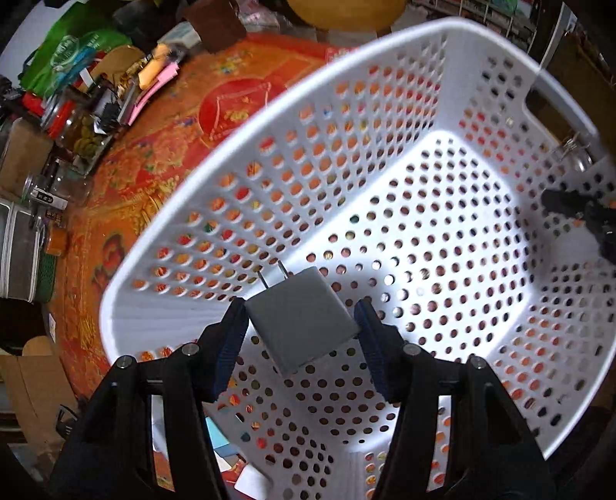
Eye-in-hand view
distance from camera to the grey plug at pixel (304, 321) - 11.0 cm
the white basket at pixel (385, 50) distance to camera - 8.6 cm
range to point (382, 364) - 7.2 cm
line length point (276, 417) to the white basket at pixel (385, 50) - 24.9 cm
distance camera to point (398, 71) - 10.3 cm
